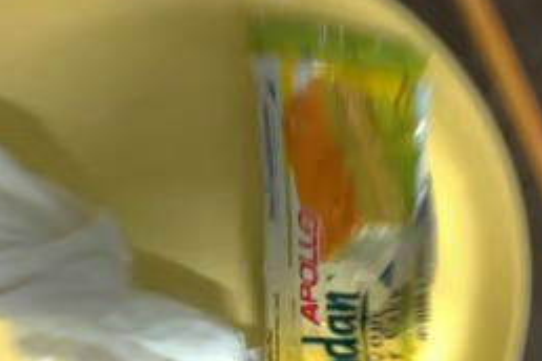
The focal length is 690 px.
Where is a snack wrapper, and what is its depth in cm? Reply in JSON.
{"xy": [341, 87], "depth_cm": 19.7}
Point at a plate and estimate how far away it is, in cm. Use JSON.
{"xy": [70, 55], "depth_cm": 19.0}
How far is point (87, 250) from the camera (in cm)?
17.0
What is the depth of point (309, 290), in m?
0.190
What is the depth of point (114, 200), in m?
0.190
